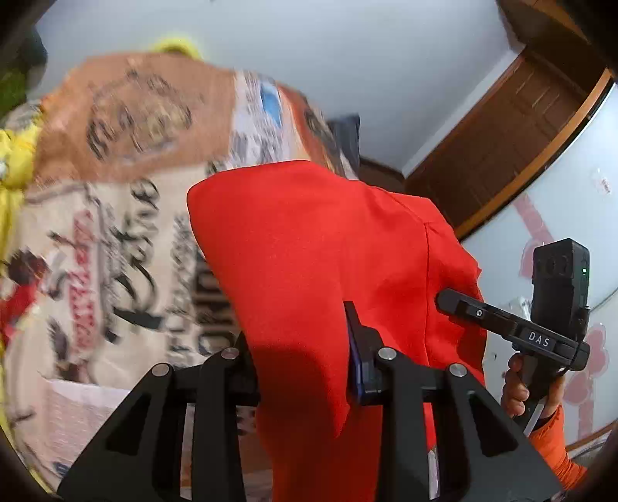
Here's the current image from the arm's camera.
### Give me the direct distance from the spot at pixel (460, 76) to the printed bedspread @ (116, 216).
[A] 43 in [B] 87 in
B

### The spot at pixel (443, 309) — depth?
[A] 7 in [B] 2 in [C] 3 in
A

### which one closer to camera, the spot at pixel (460, 76) or the spot at pixel (122, 165)?
[A] the spot at pixel (460, 76) [B] the spot at pixel (122, 165)
B

### Estimate depth: the printed bedspread @ (116, 216).
[A] 24 in [B] 11 in
B

### For the spot at pixel (187, 92) and the spot at pixel (376, 128), whose distance to the camera is larger?
[A] the spot at pixel (187, 92) [B] the spot at pixel (376, 128)
B

### Please compute the straight-line distance between the spot at pixel (376, 128) and the spot at pixel (377, 211).
[A] 114 in [B] 188 in [C] 69 in
C

